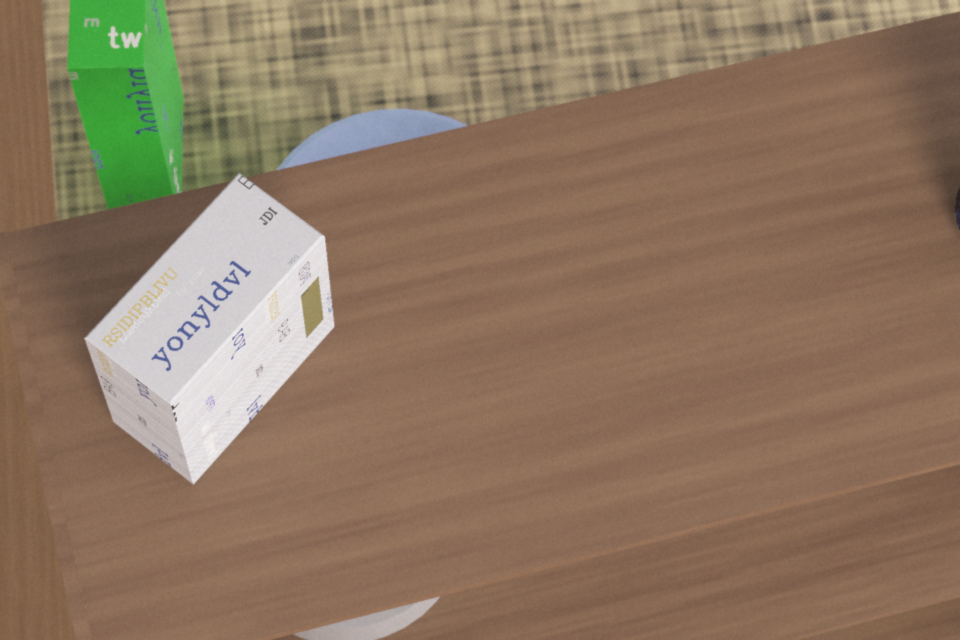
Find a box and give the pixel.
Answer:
(214, 327)

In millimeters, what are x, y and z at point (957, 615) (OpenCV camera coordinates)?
(250, 155, 1299)

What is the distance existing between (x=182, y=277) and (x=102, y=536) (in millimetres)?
109

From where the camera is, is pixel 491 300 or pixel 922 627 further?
pixel 922 627

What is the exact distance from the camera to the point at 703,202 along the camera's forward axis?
0.944 metres

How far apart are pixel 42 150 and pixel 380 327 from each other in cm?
135.3

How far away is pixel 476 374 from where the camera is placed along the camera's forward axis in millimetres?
915

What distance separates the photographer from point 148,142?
4.235ft

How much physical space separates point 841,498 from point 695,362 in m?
0.220

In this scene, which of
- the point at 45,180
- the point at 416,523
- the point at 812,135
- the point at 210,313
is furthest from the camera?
the point at 45,180

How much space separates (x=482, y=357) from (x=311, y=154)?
491 mm

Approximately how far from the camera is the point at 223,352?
32.86 inches

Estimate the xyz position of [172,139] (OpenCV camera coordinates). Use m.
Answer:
(-0.168, -0.098, 1.352)

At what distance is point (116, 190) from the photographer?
134.1cm

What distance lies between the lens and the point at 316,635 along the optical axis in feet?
3.519

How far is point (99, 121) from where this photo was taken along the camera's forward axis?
126.8 cm

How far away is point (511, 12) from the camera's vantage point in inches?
56.96

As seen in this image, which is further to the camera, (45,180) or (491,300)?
(45,180)
